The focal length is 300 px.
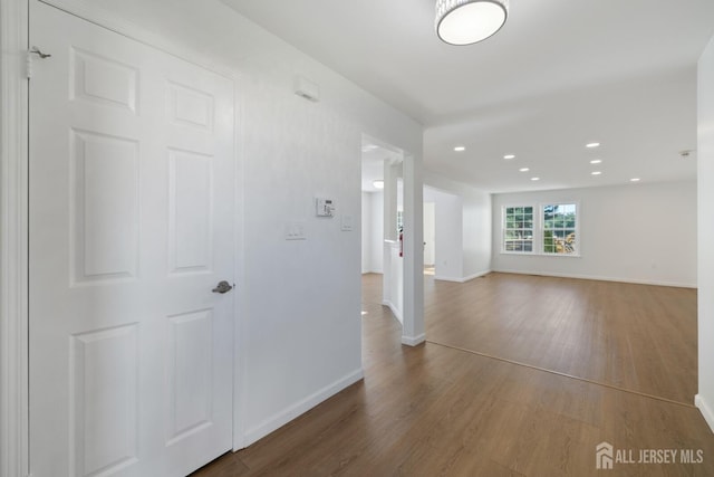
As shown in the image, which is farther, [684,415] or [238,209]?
[684,415]

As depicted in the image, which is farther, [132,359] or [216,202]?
[216,202]

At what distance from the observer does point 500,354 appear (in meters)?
3.14

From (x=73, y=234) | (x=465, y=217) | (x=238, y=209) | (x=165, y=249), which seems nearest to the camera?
(x=73, y=234)

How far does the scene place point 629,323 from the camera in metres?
4.27

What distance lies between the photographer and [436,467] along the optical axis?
164 cm

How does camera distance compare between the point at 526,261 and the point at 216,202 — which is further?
the point at 526,261

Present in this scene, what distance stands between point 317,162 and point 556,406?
8.17ft

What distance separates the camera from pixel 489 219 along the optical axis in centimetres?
934

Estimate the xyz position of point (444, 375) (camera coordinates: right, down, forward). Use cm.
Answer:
(78, 122, 268)

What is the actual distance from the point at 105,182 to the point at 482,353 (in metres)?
3.35

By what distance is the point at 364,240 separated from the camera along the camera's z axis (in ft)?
30.5

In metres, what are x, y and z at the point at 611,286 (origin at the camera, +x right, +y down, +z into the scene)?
(5.95, 1.12, 7.08)

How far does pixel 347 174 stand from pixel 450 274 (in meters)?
6.19

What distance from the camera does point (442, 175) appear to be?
6.62m

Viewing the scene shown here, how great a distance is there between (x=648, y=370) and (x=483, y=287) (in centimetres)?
412

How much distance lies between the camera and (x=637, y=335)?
3.75m

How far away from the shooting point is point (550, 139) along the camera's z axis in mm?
3971

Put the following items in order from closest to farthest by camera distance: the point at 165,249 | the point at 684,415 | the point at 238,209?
1. the point at 165,249
2. the point at 238,209
3. the point at 684,415

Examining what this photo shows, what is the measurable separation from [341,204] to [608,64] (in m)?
2.20

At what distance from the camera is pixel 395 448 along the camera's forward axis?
5.84 ft

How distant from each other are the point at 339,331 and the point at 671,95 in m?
3.55

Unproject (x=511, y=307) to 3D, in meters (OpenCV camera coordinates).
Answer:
(2.60, 1.17, 5.11)
